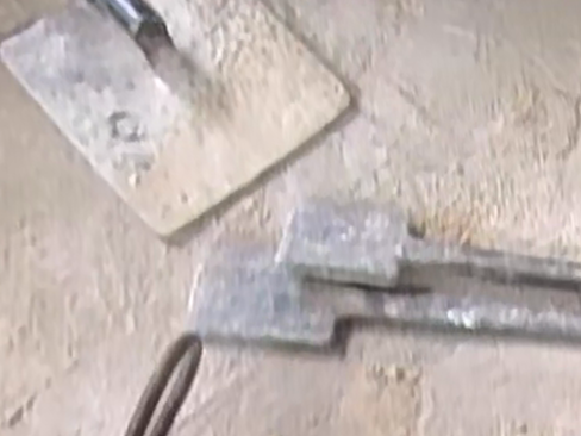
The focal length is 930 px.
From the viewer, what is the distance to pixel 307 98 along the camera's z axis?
27.14 inches

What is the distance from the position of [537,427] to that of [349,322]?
0.14 meters

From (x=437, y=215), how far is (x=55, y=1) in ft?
1.10

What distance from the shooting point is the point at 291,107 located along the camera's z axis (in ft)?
2.26

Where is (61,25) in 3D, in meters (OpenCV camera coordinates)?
(-0.159, -0.139, 0.760)

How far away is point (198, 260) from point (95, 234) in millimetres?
73

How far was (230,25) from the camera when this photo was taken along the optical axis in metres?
0.73

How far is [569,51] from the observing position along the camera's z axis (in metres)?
0.66

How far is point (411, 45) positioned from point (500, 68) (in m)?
0.07

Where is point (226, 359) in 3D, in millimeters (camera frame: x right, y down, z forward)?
(-38, 90, 618)

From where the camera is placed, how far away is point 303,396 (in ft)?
1.97

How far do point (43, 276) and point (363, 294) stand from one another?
0.704 ft

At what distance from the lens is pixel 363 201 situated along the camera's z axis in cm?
65.0

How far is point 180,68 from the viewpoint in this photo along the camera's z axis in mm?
717

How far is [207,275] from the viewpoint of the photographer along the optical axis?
0.64 meters

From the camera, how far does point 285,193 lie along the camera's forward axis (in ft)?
2.19

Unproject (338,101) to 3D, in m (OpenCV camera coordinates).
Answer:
(0.037, -0.083, 0.686)

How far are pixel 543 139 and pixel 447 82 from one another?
8.4 cm
